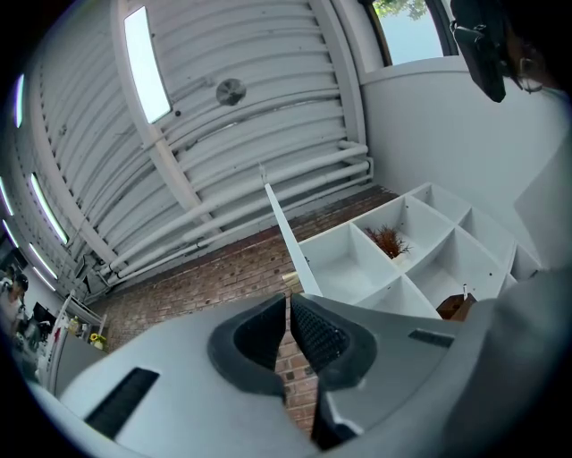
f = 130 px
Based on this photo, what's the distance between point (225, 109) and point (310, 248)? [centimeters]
Around 134.4 cm.
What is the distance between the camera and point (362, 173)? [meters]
Around 1.248 m.
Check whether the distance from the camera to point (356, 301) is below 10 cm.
No.
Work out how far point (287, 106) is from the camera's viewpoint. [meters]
Around 1.058 m.
